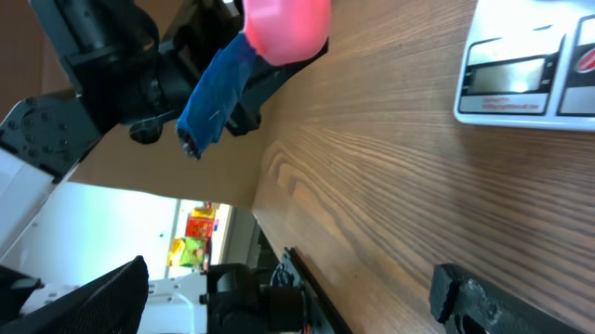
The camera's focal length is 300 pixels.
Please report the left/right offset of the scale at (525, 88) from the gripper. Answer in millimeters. 152 mm right
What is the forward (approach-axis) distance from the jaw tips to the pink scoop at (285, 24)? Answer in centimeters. roughly 11.6 cm
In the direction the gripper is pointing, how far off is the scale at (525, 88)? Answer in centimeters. roughly 13.0 cm
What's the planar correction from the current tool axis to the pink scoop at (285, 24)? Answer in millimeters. 5 mm left, 74 mm up
